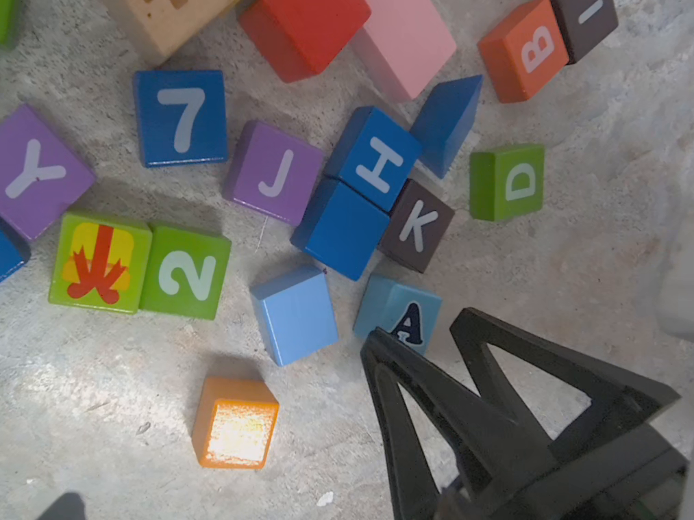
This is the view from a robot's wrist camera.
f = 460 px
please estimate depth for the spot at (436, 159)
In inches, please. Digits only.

8.0

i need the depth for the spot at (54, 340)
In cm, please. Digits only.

15.2

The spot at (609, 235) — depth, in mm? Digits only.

289

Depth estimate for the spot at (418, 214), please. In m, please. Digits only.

0.202

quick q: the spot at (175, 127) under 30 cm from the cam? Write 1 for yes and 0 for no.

1

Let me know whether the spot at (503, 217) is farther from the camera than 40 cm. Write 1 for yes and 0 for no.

0

